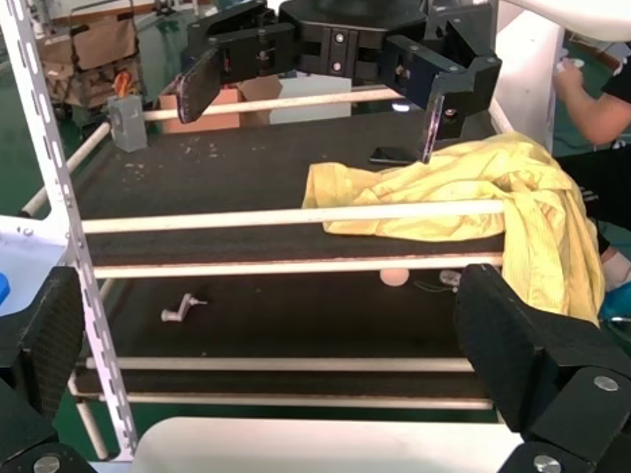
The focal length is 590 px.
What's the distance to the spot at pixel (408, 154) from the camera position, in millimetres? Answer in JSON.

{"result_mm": 1575}

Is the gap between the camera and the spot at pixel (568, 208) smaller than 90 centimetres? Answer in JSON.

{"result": false}

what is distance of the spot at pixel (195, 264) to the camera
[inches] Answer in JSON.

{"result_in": 48.1}

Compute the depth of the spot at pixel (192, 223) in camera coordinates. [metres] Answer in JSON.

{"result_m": 1.277}

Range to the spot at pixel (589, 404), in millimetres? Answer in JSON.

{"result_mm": 104}

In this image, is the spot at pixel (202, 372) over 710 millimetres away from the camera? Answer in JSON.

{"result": true}

